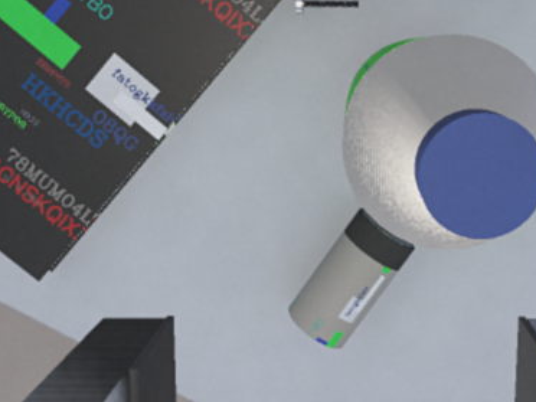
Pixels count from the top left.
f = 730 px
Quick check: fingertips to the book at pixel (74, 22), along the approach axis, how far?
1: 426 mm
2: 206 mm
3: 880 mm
2
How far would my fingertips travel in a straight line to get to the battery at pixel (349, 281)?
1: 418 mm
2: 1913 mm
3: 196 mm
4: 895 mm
3
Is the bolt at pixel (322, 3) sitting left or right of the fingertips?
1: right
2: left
2
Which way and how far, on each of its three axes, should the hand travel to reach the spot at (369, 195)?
right 7 mm, up 18 mm, forward 82 mm
